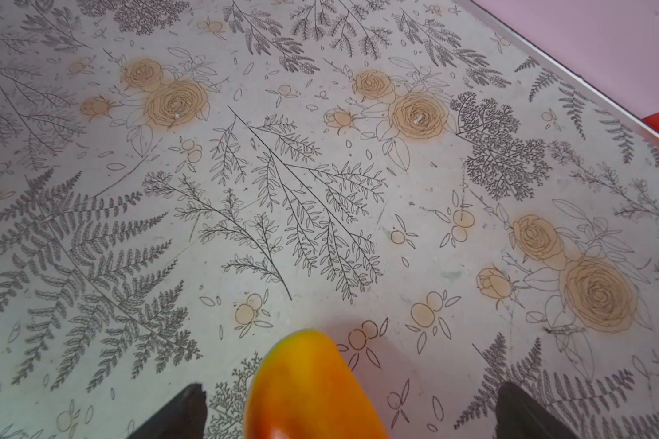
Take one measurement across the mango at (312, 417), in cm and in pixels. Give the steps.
True size ≈ 5.1 cm
Edge pixels: (244, 417), (378, 417)
Size in the image = 378 - 244 = 134 px
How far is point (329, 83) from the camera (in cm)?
22.1
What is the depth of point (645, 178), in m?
0.193
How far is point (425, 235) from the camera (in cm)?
17.7
